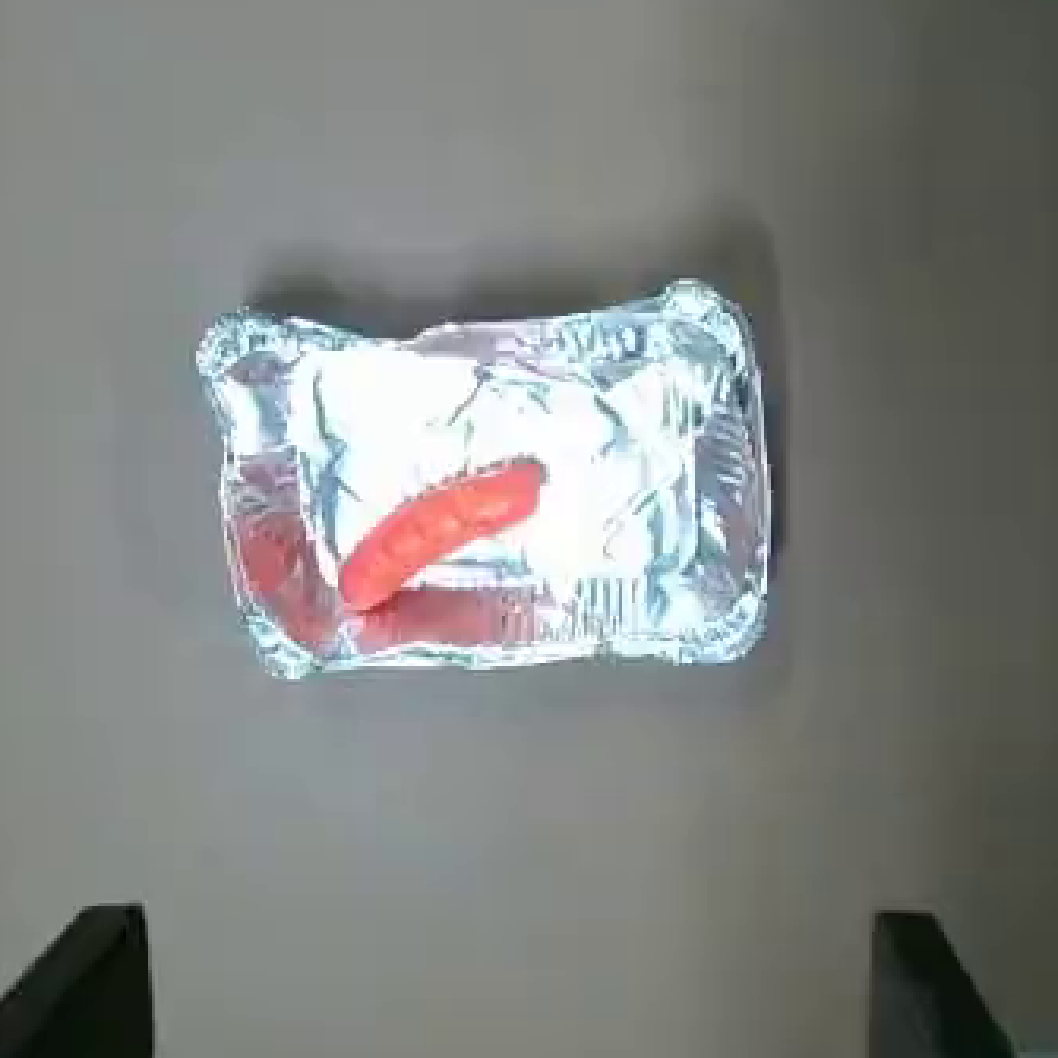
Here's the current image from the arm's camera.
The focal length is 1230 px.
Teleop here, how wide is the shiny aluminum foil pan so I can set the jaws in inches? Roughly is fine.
6 inches
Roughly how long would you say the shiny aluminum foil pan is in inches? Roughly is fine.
9 inches
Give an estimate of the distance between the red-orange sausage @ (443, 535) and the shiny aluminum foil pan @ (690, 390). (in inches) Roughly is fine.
5 inches
